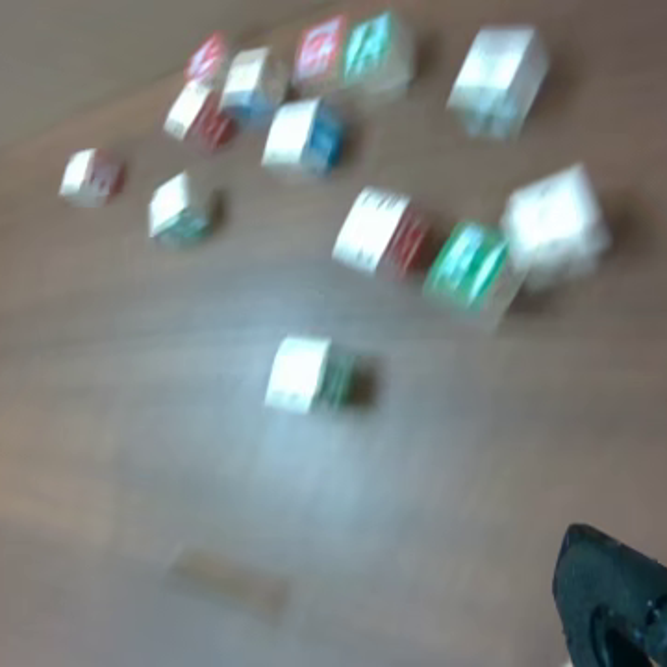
- the red-faced cube seen at (x=386, y=230) axial distance ahead of gripper (centimetres): 23.0
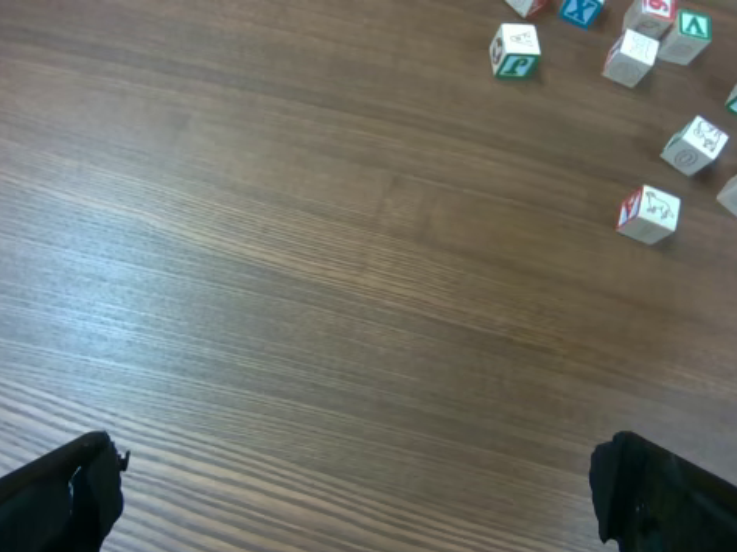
- the cat cube seen at (x=694, y=148) axial distance ahead of gripper (centimetres): 33.8
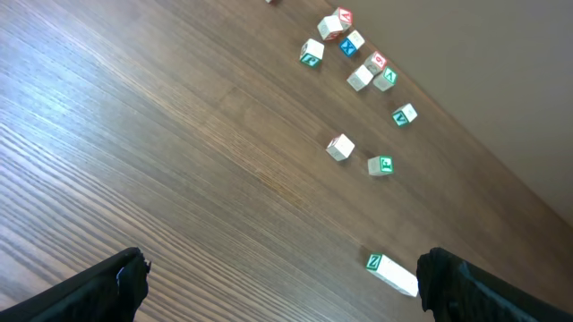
- the cube seen at (x=341, y=147) axial distance ahead of gripper (centimetres): 37.2
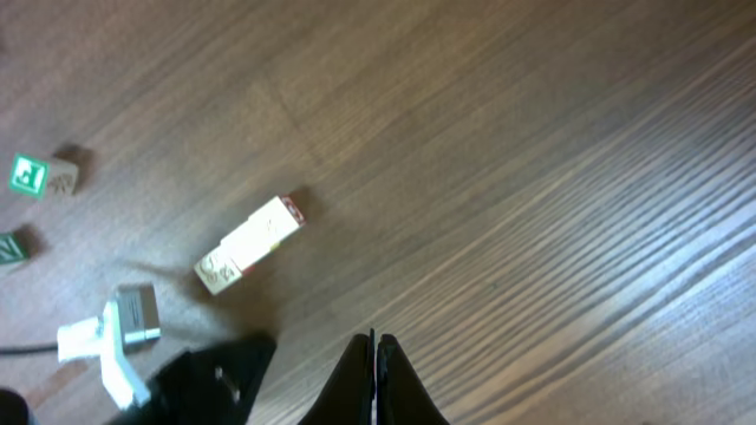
- the cube seen at (x=40, y=177) axial distance ahead of gripper (centimetres): 21.6
